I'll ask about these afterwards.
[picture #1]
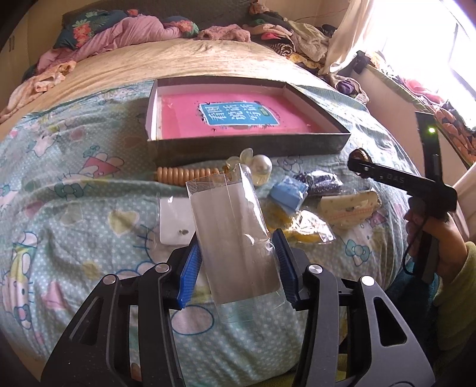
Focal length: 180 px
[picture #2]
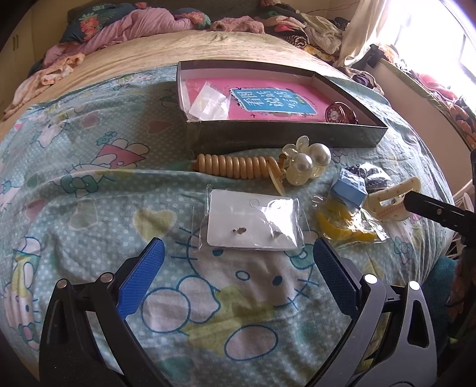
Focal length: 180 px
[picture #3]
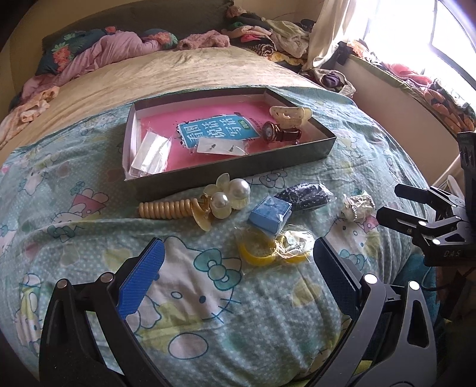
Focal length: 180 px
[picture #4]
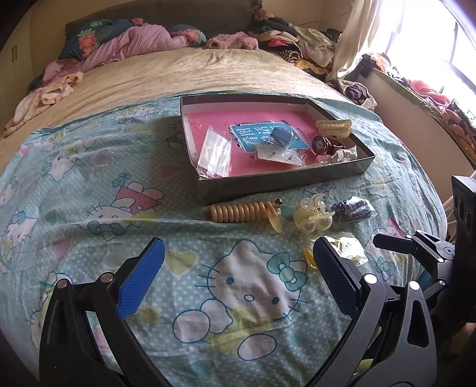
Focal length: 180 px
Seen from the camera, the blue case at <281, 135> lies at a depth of 25.1 centimeters.
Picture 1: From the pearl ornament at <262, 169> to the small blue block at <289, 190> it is 3.3 centimeters.
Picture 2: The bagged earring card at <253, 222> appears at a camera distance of 12.1 centimeters.
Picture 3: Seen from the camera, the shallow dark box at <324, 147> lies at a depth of 25.6 centimeters.
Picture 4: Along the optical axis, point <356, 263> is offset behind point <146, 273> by 8.7 centimeters.
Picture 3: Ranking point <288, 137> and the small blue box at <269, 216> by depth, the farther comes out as point <288, 137>.
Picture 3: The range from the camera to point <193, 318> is 12.3 centimeters.
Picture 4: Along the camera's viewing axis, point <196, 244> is 16.3 centimeters out.
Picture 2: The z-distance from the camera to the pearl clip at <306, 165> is 13.9 centimeters.
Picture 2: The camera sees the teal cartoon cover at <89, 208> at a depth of 11.1 centimeters.
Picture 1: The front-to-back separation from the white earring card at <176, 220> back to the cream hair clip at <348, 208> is 3.4 centimeters.
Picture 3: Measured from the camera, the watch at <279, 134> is 25.4 centimeters away.
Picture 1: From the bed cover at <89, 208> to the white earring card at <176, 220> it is 9.7 centimeters.
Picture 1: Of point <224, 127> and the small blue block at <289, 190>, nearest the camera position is the small blue block at <289, 190>.
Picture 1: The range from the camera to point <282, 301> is 13.3 centimeters.
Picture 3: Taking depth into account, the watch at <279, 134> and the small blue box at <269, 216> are 14.4 centimeters apart.
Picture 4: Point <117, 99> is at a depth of 36.2 centimeters.
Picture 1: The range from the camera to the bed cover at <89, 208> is 13.9 centimeters.
